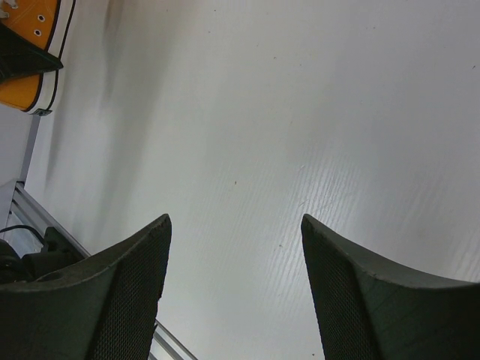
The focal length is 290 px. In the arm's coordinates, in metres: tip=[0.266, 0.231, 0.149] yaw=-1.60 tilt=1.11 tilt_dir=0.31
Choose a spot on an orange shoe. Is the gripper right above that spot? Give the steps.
Orange shoe: pixel (42, 22)
Going straight down, the gripper lands at: (323, 221)
Error right in the image ≈ -0.303 m
Error up in the image ≈ 0.251 m
Image right, in the arm's axes = (cos(yaw), sin(yaw)) = (cos(-1.60), sin(-1.60)) = (-0.029, -1.000)
Image up, in the arm's axes = (-sin(yaw), cos(yaw)) = (1.000, -0.029)
Move = error right * image right + error up * image up = -0.303 * (-0.029, -1.000) + 0.251 * (1.000, -0.029) = (0.260, 0.296) m
New position = tip + move = (0.266, 0.231) + (0.260, 0.296) = (0.526, 0.527) m
Length of the move = sqrt(0.260^2 + 0.296^2) = 0.394 m
Lined up (within 0.02 m)? 0.394 >= 0.02, so no
